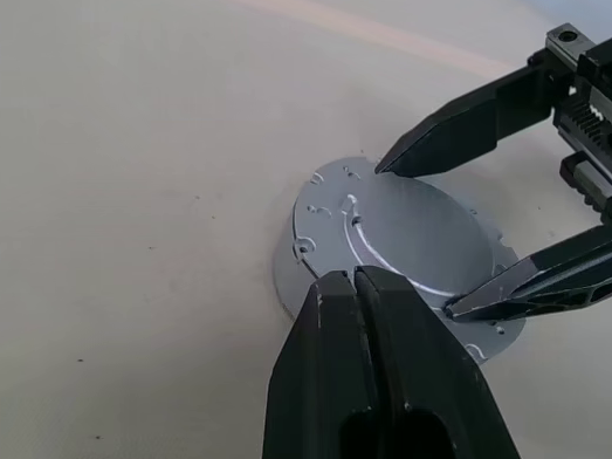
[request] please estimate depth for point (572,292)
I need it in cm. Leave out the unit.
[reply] 13.0
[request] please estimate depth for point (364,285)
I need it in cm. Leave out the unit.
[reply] 8.4
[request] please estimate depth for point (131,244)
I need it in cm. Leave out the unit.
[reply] 15.8
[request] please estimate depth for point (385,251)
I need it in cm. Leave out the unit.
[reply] 15.1
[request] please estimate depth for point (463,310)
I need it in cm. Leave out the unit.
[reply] 13.9
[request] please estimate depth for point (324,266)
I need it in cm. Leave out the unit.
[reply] 14.2
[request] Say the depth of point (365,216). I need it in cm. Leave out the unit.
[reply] 16.0
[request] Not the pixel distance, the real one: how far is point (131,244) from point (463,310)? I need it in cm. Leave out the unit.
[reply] 11.1
